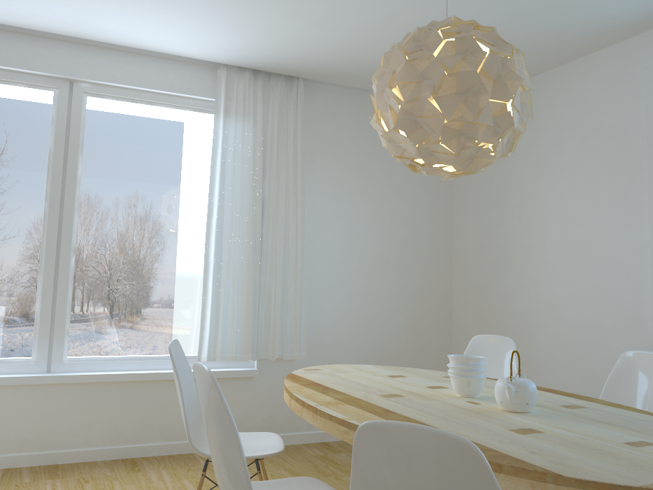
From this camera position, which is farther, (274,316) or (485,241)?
(485,241)

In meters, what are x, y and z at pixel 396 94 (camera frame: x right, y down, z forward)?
(0.27, -0.57, 2.31)

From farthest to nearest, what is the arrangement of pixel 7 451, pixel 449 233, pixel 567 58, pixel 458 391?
pixel 449 233
pixel 567 58
pixel 7 451
pixel 458 391

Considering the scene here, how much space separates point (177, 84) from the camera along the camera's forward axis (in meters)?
4.30

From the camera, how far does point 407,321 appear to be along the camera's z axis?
5.02m

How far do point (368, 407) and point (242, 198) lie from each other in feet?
8.09

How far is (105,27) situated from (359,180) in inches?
85.0

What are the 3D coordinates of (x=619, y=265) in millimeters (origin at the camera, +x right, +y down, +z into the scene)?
(1758, 124, 3755)

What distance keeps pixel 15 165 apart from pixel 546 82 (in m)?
3.64

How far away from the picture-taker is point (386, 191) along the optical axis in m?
5.00

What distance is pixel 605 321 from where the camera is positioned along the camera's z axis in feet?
12.6

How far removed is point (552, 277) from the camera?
423 cm

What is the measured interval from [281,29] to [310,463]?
9.07ft

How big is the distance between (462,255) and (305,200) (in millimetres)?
1419

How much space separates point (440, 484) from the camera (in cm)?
114

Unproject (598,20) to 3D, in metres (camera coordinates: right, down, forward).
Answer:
(1.56, -1.28, 3.50)

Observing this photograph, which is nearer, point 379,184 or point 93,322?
point 93,322

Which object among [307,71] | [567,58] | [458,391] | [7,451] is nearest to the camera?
[458,391]

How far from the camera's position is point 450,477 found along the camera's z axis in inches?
44.4

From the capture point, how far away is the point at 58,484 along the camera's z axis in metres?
3.52

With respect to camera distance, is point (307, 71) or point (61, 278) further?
point (307, 71)

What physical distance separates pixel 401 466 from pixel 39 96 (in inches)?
147

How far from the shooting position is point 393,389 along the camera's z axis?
8.60 feet
